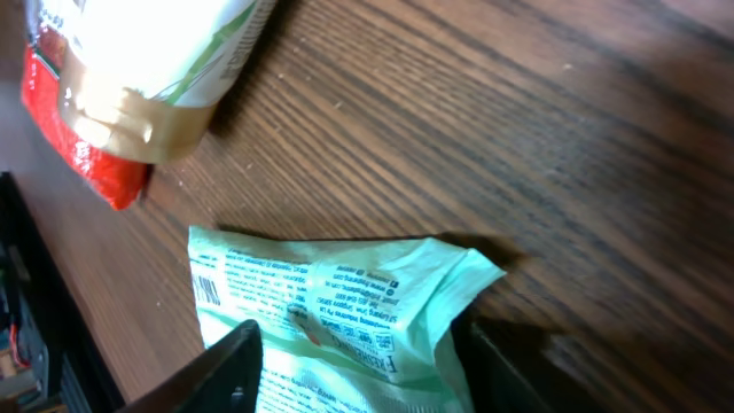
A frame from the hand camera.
(1) Tell me the distance from the viewpoint to point (95, 184). Measure in millimeters.
Solution: 183 mm
(2) How far away does point (197, 108) sit from the point where this was shot (millimeters)?
Solution: 126 mm
(3) Is point (328, 252) or point (554, 98) the nearer one?
Solution: Point (554, 98)
(4) What depth would a depth sensor at the camera report for point (543, 357) (millimeters)?
Solution: 87 mm
(5) Not the pixel distance, the real one: how far is point (197, 108) from point (638, 148) (millimeters)?
Solution: 125 mm
